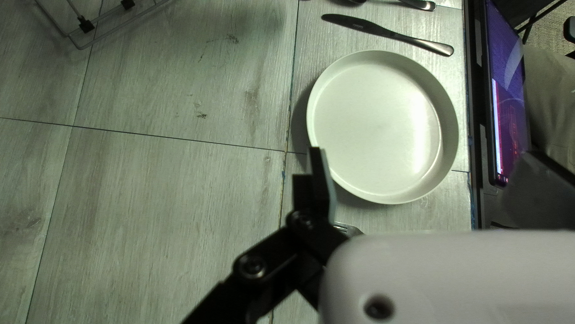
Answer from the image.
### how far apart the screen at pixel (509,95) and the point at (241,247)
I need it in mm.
561 millimeters

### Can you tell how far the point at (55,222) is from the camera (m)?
0.434 meters

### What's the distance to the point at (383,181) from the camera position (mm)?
504 millimeters

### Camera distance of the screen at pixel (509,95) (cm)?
60.5 centimeters

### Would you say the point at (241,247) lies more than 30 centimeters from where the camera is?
yes

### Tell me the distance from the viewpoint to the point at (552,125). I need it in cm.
82.9 centimeters

